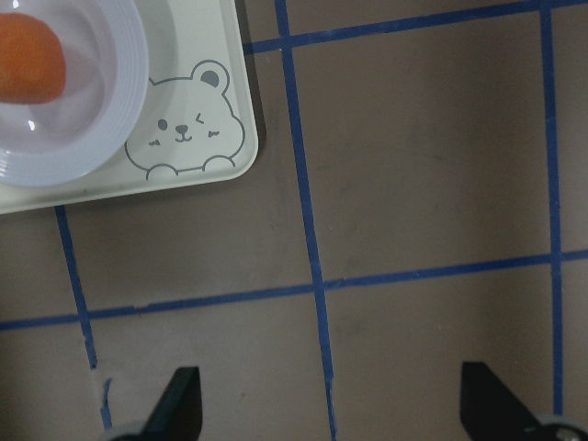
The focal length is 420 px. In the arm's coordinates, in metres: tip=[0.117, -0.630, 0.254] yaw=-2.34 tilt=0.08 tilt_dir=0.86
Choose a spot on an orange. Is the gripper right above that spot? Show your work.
Orange: at (31, 52)
Going straight down, the gripper lands at: (330, 253)
Error right in the image: about -0.240 m
Error up in the image: about 0.180 m
Image right, in the arm's axes = (cos(yaw), sin(yaw)) = (cos(-2.34), sin(-2.34)) = (-0.696, -0.718)
Image up, in the arm's axes = (-sin(yaw), cos(yaw)) = (0.718, -0.696)
Move = error right * image right + error up * image up = -0.240 * (-0.696, -0.718) + 0.180 * (0.718, -0.696) = (0.296, 0.047) m
New position = tip + move = (0.117, -0.630) + (0.296, 0.047) = (0.413, -0.583) m
Length of the move = sqrt(0.296^2 + 0.047^2) = 0.300 m
Lined up (within 0.02 m)? 0.300 >= 0.02, so no
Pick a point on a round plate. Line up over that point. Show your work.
Round plate: at (60, 140)
Going straight down, the gripper lands at: (330, 253)
Error right in the image: about -0.255 m
Error up in the image: about 0.114 m
Image right, in the arm's axes = (cos(yaw), sin(yaw)) = (cos(-2.34), sin(-2.34)) = (-0.696, -0.718)
Image up, in the arm's axes = (-sin(yaw), cos(yaw)) = (0.718, -0.696)
Move = error right * image right + error up * image up = -0.255 * (-0.696, -0.718) + 0.114 * (0.718, -0.696) = (0.259, 0.104) m
New position = tip + move = (0.117, -0.630) + (0.259, 0.104) = (0.376, -0.526) m
Length of the move = sqrt(0.259^2 + 0.104^2) = 0.279 m
Already lined up (within 0.02 m)? 0.279 >= 0.02, so no
